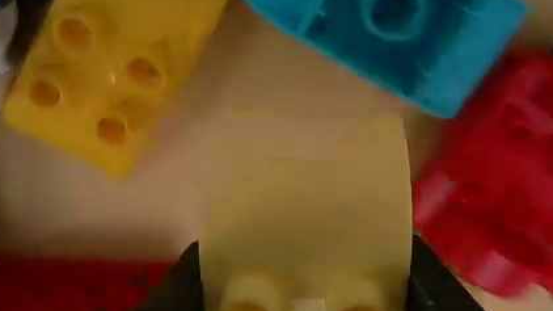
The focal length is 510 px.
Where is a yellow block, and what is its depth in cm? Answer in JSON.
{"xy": [135, 11], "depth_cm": 11.2}
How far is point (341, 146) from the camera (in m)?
0.077
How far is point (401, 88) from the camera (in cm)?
11.6
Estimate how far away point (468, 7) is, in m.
0.111
